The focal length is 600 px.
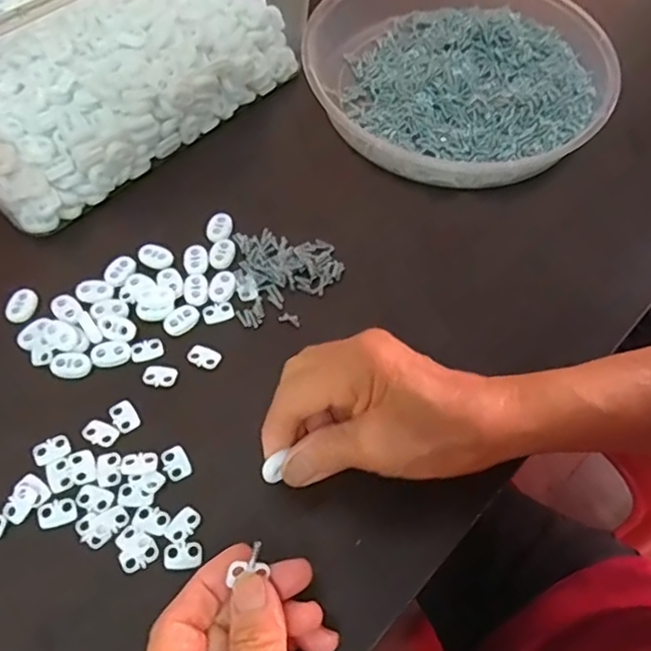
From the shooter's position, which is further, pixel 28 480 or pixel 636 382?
pixel 28 480

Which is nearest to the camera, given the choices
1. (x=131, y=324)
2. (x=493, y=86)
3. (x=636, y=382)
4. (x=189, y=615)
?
(x=189, y=615)

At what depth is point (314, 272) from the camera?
392 millimetres

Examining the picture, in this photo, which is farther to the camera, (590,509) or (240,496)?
(590,509)

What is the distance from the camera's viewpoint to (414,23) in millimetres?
534

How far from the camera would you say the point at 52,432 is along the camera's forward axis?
33.7cm

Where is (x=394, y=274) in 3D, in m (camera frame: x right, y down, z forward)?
(0.046, -0.033, 0.397)

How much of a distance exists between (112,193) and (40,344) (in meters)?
0.126

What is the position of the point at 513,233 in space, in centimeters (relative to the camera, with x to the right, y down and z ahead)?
(12.6, -6.1, 39.9)

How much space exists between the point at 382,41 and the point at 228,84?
151 mm

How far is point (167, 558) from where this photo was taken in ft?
0.984

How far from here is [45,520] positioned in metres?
0.310

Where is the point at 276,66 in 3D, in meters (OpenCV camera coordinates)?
(-0.037, -0.201, 0.482)

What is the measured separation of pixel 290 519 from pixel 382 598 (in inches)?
2.39

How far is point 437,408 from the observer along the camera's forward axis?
0.257 m

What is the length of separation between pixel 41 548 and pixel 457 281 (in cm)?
28.4

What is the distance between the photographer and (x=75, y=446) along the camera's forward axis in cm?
33.3

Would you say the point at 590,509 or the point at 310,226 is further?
the point at 590,509

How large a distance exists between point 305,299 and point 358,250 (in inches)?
2.07

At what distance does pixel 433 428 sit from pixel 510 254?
0.596 ft

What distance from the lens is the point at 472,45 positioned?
0.507 m

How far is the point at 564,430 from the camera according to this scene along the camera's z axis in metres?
0.266

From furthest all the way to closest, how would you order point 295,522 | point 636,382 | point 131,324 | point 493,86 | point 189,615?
point 493,86, point 131,324, point 295,522, point 636,382, point 189,615
